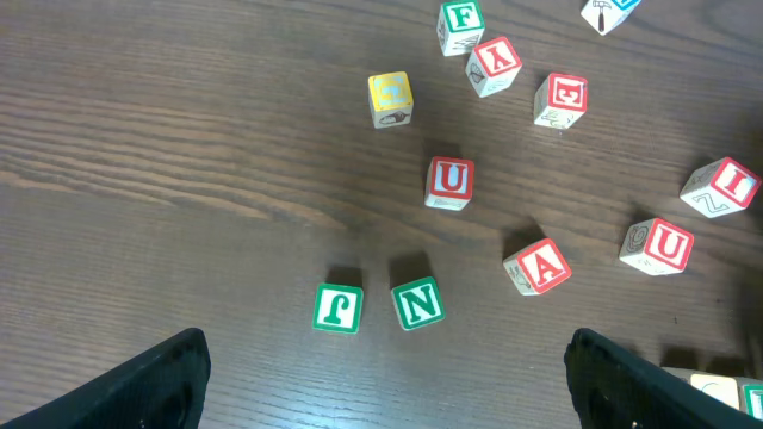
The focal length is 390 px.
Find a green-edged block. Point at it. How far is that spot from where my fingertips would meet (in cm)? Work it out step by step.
Where the fingertips would meet: at (380, 352), depth ~ 9.5 cm
Green-edged block: at (417, 299), depth ~ 25.7 cm
Ahead = object depth - fingertip depth = 25.7 - 9.5 = 16.2 cm
Right of the fingertips ~ 2.3 cm
Down from the fingertips ~ 2.2 cm
Total distance = sqrt(ahead**2 + right**2 + down**2) = sqrt(16.2**2 + 2.3**2 + 2.2**2) = 16.5 cm
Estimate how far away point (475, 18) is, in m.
0.312
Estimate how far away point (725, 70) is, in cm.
34.1
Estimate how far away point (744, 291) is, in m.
0.295
